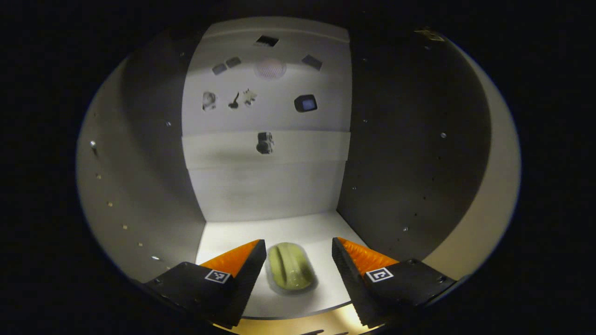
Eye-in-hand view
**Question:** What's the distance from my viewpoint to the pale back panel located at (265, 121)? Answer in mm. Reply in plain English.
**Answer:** Looking through the camera, the pale back panel located at (265, 121) is about 270mm away.

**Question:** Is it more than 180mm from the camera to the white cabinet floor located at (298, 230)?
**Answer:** yes

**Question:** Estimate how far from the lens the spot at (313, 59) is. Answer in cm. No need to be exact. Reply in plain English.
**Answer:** The range from the camera to the spot at (313, 59) is 24cm.

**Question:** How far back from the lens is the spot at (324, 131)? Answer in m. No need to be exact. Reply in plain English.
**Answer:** The distance from the camera to the spot at (324, 131) is 0.31m.

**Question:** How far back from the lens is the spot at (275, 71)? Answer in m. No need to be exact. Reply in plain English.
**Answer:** From where the picture was taken, the spot at (275, 71) is about 0.23m away.

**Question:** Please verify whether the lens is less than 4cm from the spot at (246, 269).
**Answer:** no

